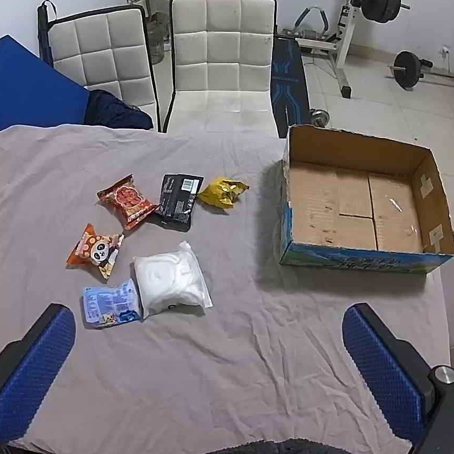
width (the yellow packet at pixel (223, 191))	62 millimetres.
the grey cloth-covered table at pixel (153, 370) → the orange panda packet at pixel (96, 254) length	227 millimetres.
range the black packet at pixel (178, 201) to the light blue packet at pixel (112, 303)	240 millimetres.
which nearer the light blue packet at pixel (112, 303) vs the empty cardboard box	The light blue packet.
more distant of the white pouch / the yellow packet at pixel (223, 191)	The yellow packet.
